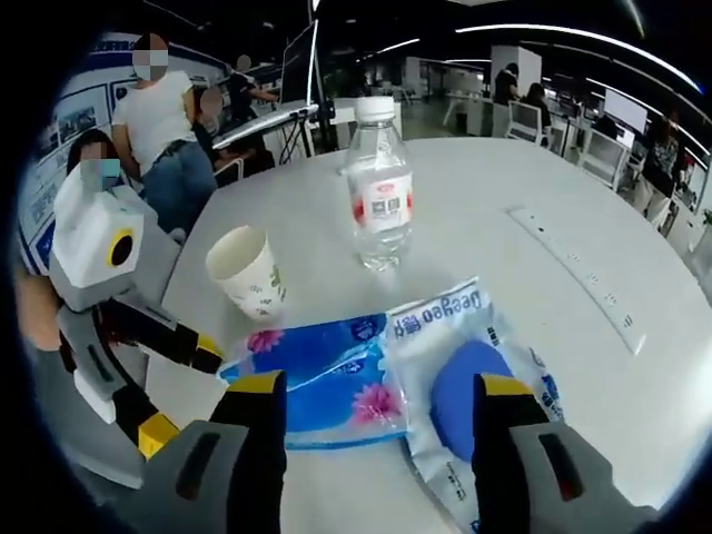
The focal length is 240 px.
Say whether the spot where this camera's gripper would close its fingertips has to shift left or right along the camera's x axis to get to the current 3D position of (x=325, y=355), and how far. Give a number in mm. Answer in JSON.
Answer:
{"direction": "left", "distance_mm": 49}

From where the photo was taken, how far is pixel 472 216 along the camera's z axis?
321 millimetres

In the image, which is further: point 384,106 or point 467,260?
point 467,260

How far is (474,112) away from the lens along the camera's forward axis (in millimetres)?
3017

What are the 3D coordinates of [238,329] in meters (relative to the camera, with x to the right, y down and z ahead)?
(-0.143, 0.060, 0.214)

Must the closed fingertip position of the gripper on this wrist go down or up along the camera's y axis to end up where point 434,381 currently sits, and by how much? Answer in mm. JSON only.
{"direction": "down", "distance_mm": 27}

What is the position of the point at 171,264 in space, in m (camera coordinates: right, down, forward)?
(-0.374, -0.016, 0.314)

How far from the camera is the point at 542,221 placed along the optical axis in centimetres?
30.7

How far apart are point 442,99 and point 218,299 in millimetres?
5211

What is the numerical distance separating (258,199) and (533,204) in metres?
0.536

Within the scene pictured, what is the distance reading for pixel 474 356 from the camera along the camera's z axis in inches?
6.62

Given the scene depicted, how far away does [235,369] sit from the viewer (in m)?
0.149

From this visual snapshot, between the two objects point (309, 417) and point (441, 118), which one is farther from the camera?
point (441, 118)

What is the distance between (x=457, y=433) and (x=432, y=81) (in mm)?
5440

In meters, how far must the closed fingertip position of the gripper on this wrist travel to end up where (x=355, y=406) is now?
0.047

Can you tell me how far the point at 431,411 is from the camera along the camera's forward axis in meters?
0.146

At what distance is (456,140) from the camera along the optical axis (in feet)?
2.080

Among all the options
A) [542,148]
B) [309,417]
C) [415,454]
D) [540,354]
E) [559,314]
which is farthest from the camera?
[542,148]

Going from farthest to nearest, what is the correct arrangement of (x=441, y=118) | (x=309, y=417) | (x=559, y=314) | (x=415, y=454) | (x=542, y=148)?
(x=441, y=118) > (x=542, y=148) > (x=559, y=314) > (x=309, y=417) > (x=415, y=454)

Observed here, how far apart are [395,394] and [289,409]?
80 millimetres

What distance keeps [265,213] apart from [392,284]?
0.280 meters

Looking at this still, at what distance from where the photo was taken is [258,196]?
1.437 ft

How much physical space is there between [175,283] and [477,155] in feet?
2.386

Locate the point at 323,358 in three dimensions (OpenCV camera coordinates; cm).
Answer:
(-3.8, 6.5, 16.7)

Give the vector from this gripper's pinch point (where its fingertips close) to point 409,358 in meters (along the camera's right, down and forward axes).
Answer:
(0.017, 0.012, 0.048)

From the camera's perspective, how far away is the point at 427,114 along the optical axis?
391.9 centimetres

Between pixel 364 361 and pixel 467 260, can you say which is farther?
pixel 467 260
